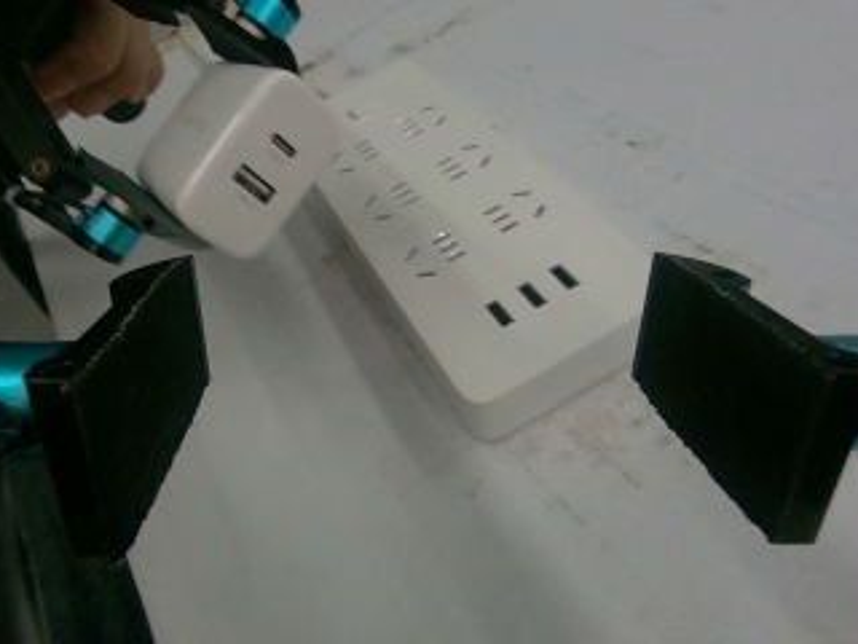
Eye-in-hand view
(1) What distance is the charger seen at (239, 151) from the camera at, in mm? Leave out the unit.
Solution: 154
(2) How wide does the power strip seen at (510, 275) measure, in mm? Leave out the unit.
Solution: 86
